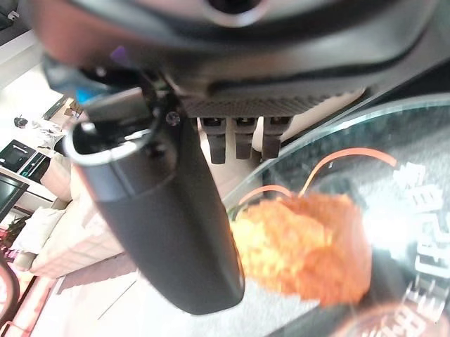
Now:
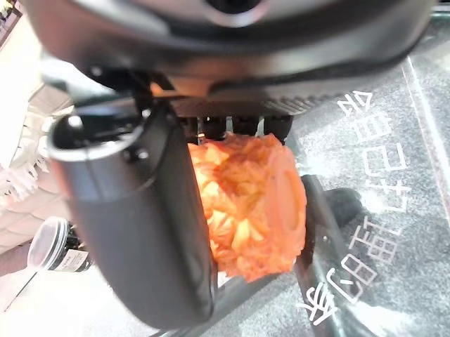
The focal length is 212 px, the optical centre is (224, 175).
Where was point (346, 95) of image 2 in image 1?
[401, 165]
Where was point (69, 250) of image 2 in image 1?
hidden
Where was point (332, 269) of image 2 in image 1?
[386, 317]
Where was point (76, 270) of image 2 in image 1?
hidden
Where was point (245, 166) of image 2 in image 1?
[309, 229]
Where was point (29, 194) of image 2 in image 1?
hidden
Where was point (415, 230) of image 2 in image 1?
out of view
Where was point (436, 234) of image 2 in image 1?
out of view
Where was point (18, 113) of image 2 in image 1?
hidden
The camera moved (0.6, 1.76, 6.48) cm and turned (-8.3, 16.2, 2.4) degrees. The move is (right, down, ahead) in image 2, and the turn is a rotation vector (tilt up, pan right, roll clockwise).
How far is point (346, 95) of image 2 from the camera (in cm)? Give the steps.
Match in image 1: (401, 165)
Lens distortion: small
Corrected for the turn = (401, 165) rotated by (8.3, -16.2, -2.4) degrees = (318, 133)
Parallax in y = 133 − 95 = 38 px
Pixels from centre = 133 − 175 = -42 px
Depth = (focal length × move down − pixels from centre × move ahead) / parallax = (212 × 1.76 − (-42) × 6.48) / 38 = (373.12 − (-272.16)) / 38 = 645.28 / 38 = 17.0 cm
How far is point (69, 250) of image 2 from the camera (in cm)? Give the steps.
Match in image 1: hidden, so can't triangulate
Estimated depth ≈ 24.8 cm
